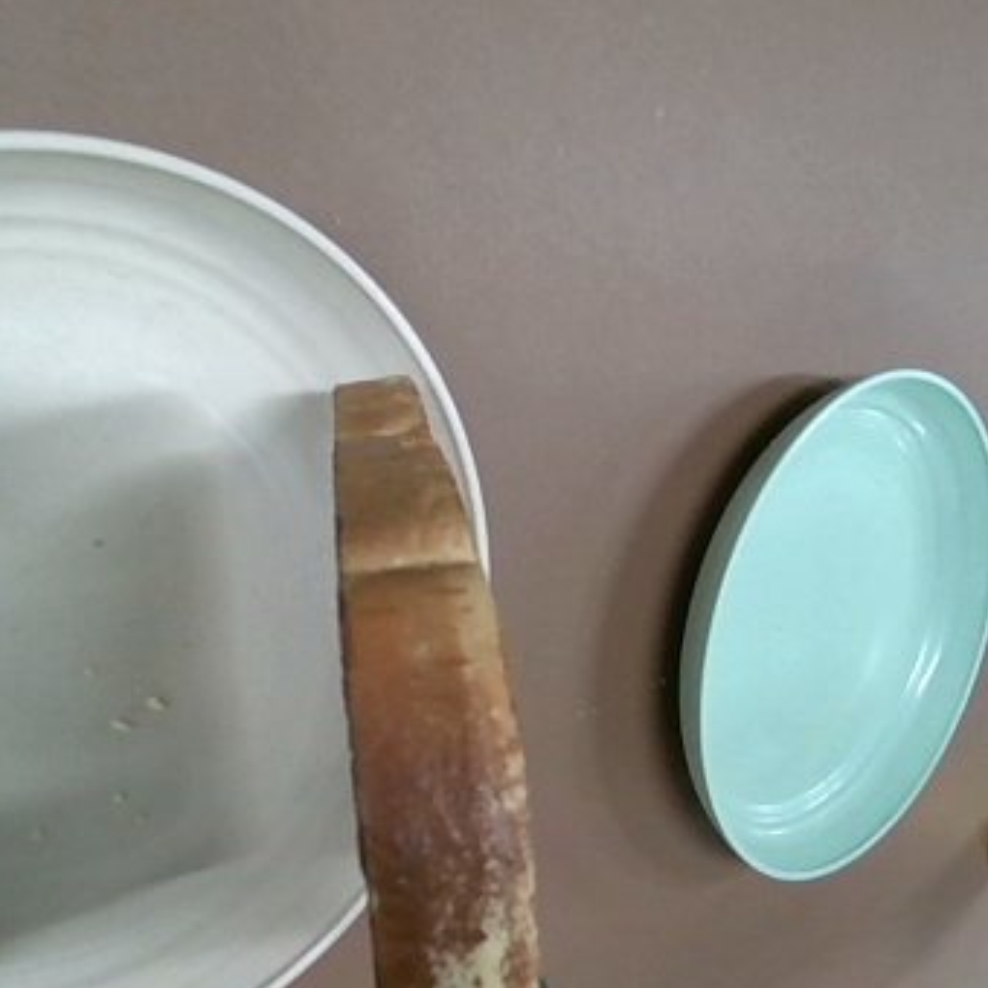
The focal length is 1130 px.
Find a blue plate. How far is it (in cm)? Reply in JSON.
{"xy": [847, 591], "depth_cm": 45.5}
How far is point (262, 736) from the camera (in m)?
0.27
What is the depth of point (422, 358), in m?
0.26
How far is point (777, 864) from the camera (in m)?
0.44
